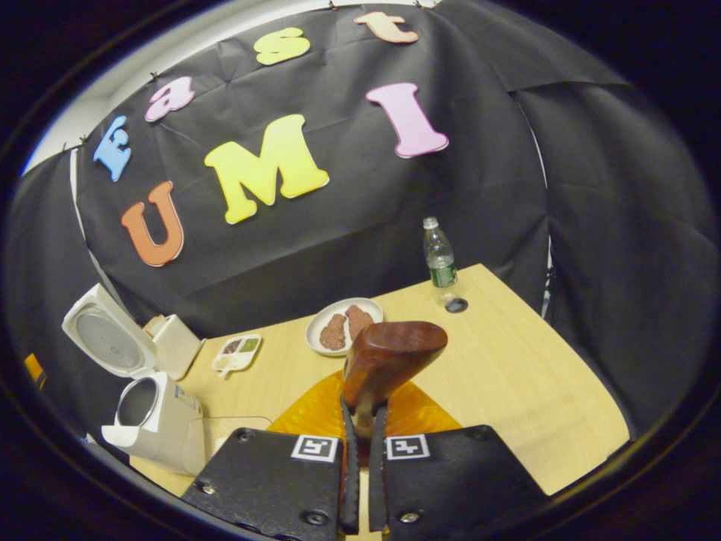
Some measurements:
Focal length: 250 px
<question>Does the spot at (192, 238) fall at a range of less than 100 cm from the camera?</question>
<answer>Yes</answer>
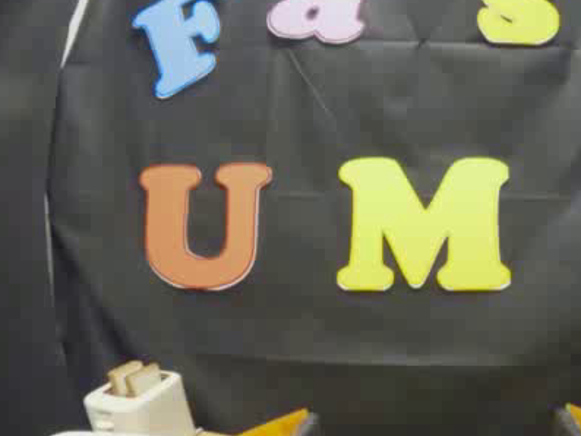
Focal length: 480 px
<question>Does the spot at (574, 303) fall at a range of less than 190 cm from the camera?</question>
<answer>Yes</answer>
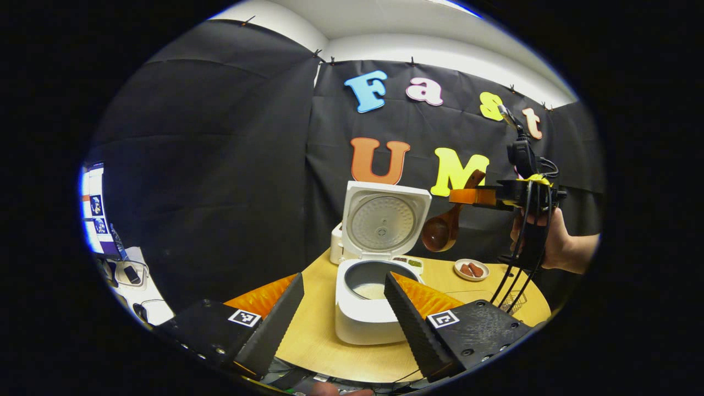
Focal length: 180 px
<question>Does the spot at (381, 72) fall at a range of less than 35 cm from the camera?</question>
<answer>No</answer>
